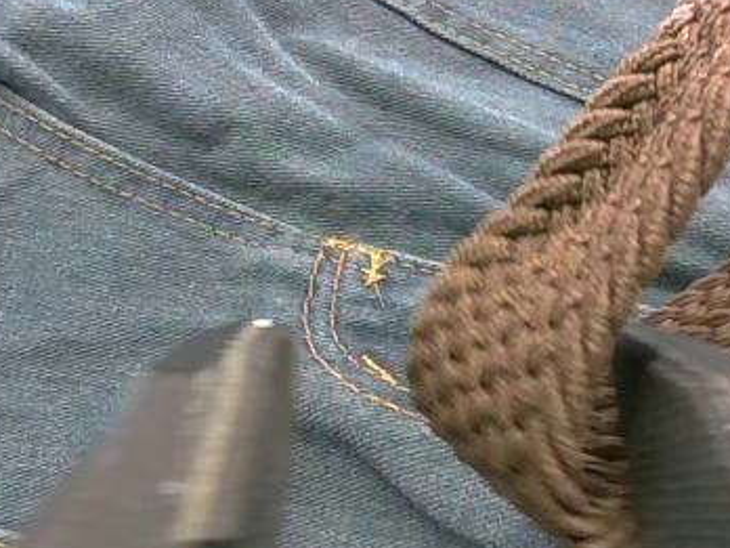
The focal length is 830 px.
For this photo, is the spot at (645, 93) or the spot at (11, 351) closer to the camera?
spot at (645, 93)
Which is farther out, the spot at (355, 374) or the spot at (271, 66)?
spot at (271, 66)
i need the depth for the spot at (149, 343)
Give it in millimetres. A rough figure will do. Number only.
199
